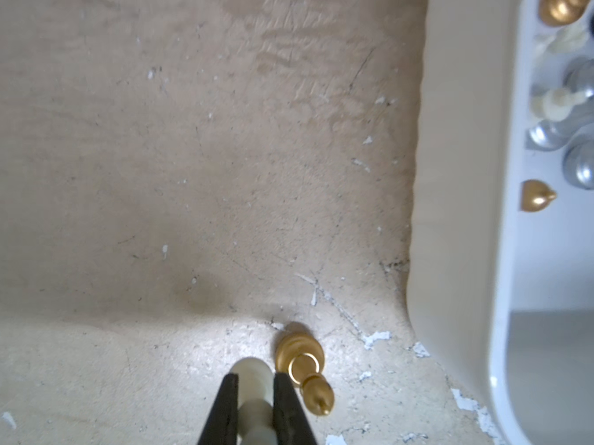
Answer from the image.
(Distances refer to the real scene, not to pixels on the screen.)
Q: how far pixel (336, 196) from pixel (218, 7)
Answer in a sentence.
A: My estimate is 10.2 cm.
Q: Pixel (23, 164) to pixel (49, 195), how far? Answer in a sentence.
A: The distance is about 1.6 cm.
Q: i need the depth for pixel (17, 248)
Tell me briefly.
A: 11.8 cm from the camera.
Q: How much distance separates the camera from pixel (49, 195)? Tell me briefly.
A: Somewhere near 12.1 cm.
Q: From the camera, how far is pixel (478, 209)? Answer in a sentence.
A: It's about 11.5 cm away.
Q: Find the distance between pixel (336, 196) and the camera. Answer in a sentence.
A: It's about 15.7 cm away.
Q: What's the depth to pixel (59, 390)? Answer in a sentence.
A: It's 12.7 cm away.
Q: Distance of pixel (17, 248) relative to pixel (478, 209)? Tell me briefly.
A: ~19.1 cm
